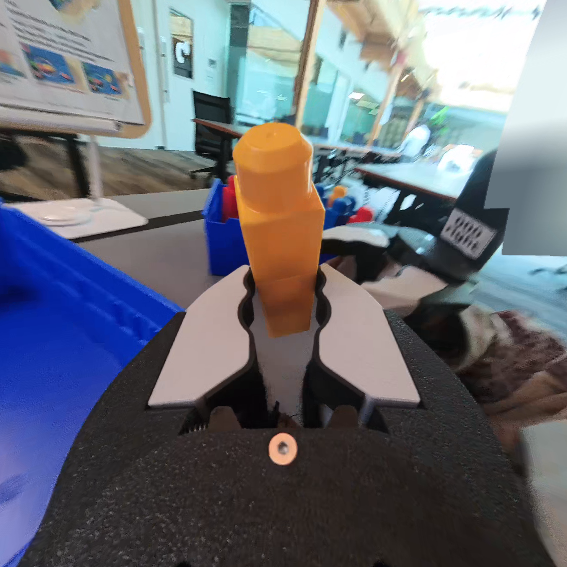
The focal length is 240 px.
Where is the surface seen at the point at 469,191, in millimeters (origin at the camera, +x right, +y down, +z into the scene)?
(148, -73, 189)

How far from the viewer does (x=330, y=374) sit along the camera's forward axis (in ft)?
0.227

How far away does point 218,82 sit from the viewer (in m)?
4.763

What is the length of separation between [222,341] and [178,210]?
0.574 meters

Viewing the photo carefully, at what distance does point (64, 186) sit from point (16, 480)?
3.037m

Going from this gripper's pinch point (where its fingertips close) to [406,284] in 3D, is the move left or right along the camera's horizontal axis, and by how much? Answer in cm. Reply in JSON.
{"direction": "right", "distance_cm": 8.3}

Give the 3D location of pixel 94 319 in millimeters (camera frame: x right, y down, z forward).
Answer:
(-176, 33, 221)

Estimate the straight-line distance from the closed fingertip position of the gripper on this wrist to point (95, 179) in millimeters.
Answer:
509

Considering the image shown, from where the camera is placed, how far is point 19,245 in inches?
9.56

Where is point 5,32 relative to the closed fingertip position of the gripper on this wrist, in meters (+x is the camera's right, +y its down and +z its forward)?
(-0.336, -0.294, 0.143)

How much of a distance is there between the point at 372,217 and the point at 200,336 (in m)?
0.366

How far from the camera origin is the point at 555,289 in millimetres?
2738

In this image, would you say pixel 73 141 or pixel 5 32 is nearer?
pixel 5 32

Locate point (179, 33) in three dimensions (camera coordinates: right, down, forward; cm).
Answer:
(-170.2, -407.0, 387.8)

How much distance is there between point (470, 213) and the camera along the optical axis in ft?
0.636

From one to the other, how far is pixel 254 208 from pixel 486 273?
3.418m

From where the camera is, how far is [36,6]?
302 millimetres

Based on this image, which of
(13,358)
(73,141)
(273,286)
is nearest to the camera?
(273,286)

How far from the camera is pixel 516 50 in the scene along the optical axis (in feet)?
13.156

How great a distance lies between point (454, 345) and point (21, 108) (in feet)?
1.971

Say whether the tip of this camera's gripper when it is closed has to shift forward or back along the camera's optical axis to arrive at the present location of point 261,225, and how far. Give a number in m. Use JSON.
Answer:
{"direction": "back", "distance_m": 0.058}

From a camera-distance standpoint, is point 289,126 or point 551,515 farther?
point 551,515

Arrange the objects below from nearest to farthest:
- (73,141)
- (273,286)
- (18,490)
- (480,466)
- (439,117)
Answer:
(480,466) < (273,286) < (18,490) < (73,141) < (439,117)

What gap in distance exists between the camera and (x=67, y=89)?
34.1cm

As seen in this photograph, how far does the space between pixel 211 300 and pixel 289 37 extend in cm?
694.6

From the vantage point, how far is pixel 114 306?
7.55 inches
